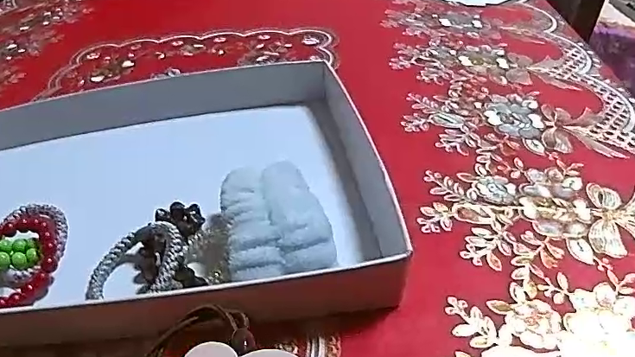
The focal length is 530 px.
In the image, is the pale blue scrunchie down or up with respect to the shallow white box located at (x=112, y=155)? Down.
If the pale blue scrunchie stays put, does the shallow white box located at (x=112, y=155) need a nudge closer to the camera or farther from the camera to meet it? Closer.
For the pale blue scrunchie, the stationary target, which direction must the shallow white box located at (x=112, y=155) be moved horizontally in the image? Right.
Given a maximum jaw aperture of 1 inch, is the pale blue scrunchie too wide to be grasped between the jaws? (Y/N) Y.
